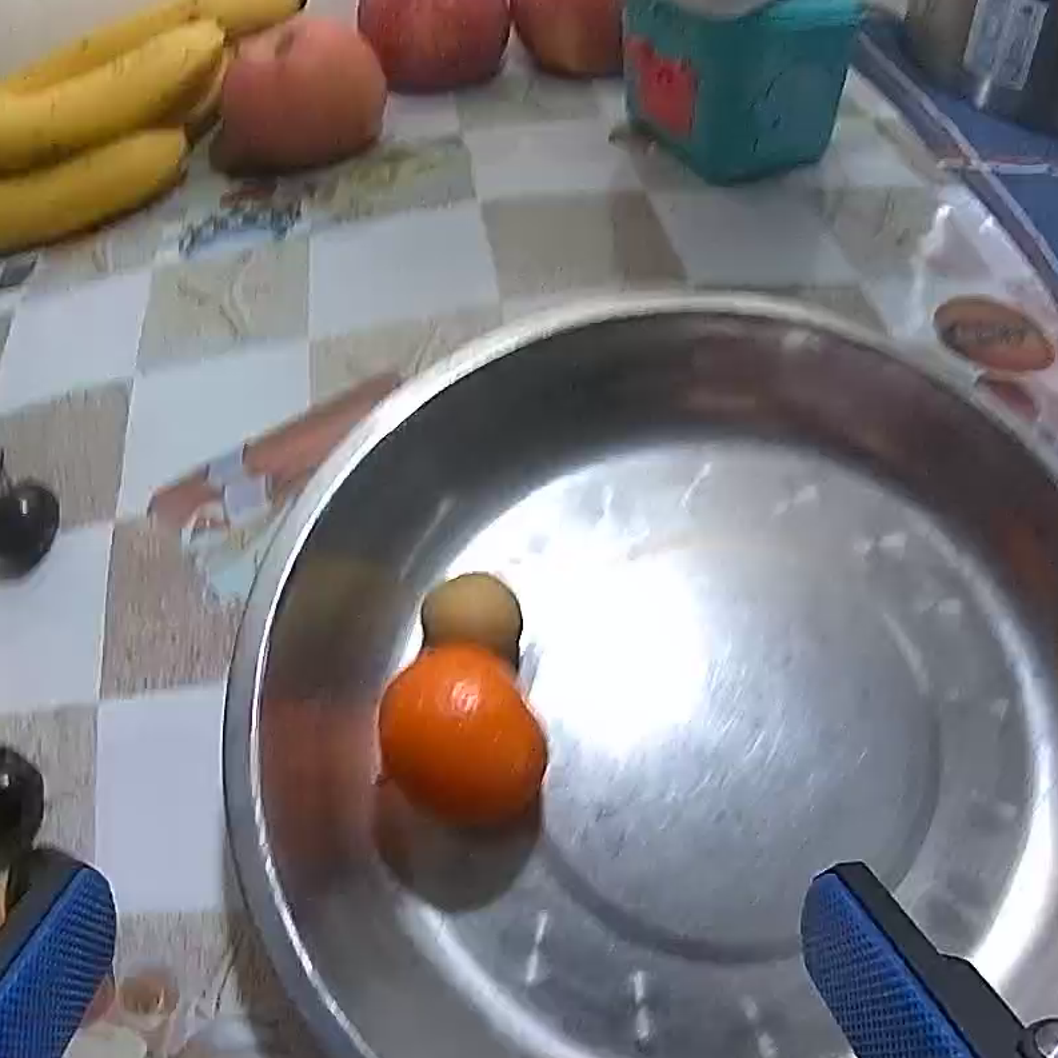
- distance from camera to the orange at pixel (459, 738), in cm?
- About 16.7 cm
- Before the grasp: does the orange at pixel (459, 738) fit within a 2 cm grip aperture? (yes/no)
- No
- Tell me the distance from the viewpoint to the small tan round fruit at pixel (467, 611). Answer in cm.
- About 19.4 cm
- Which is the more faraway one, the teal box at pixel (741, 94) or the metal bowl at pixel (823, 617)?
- The teal box
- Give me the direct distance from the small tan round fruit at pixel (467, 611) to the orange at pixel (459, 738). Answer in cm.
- About 3.8 cm
